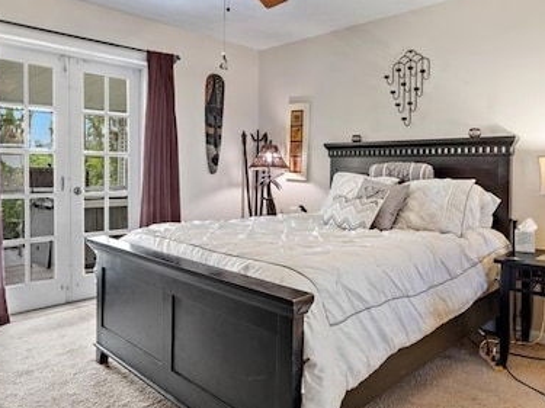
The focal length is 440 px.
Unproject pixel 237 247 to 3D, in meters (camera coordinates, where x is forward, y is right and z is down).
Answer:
(2.25, -0.17, 0.21)

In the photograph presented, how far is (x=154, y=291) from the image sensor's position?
234cm

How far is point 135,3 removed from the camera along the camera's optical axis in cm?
380

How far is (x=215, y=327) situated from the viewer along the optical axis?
196 centimetres

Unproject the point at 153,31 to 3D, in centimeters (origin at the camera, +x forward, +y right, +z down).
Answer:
(428, -115, -169)

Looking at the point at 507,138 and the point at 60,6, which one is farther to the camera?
the point at 60,6

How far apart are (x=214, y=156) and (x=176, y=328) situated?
286 cm

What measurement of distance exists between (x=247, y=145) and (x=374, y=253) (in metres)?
3.25

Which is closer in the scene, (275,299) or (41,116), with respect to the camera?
(275,299)

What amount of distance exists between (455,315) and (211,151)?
10.2ft

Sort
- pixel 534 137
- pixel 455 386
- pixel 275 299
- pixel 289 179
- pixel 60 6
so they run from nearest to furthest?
pixel 275 299, pixel 455 386, pixel 534 137, pixel 60 6, pixel 289 179

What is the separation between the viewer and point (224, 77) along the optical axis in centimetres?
489

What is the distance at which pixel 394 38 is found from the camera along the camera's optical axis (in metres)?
3.80

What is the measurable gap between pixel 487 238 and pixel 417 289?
100 cm

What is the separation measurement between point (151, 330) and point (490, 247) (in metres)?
2.17

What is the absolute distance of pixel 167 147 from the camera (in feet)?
14.2

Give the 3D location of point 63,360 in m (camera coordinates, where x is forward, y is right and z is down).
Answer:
(2.93, -1.28, 0.96)

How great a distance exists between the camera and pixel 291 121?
4827 mm

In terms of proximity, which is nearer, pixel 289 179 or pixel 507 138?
pixel 507 138

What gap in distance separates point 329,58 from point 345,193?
1762mm

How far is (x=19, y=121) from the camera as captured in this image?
3694mm

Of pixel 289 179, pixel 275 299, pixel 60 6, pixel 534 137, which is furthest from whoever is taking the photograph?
pixel 289 179

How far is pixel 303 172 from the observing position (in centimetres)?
475
